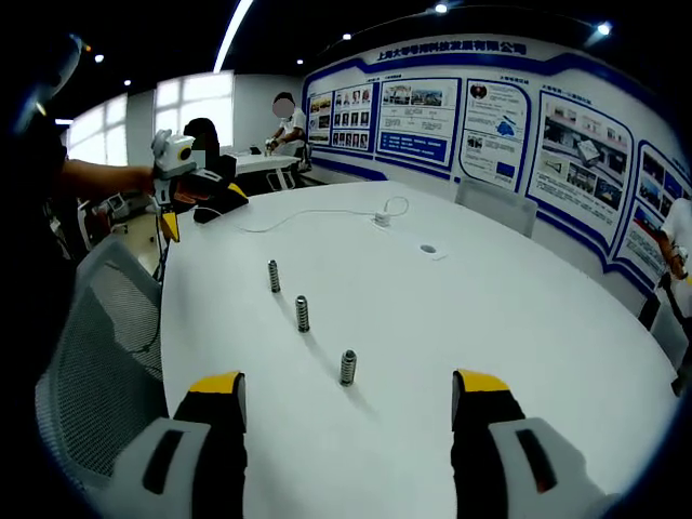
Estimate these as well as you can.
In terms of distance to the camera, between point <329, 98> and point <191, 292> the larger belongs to point <329, 98>.
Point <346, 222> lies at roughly sixty-six centimetres from the camera.
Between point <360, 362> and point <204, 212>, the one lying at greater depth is point <204, 212>.
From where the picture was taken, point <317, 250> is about fifty-one centimetres away.
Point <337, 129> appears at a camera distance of three hundred thirty-one centimetres.
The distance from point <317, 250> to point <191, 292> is twenty-eight centimetres.
